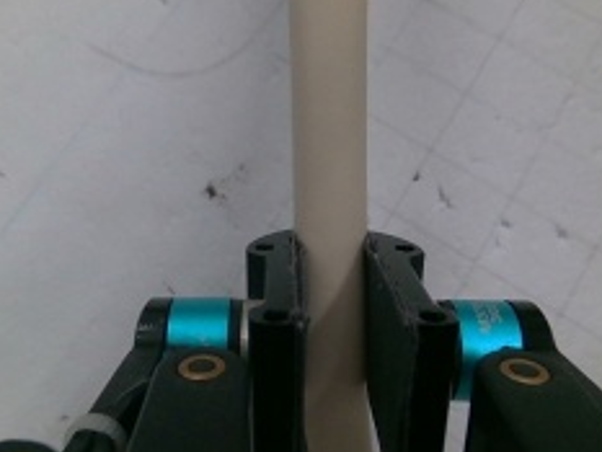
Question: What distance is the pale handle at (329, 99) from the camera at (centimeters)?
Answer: Roughly 10 cm

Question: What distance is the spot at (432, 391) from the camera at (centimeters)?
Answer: Roughly 8 cm

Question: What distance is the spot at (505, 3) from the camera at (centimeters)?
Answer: Roughly 16 cm

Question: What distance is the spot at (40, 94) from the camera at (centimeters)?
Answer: Roughly 15 cm

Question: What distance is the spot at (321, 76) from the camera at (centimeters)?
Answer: Roughly 10 cm

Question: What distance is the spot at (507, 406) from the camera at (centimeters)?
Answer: Roughly 6 cm

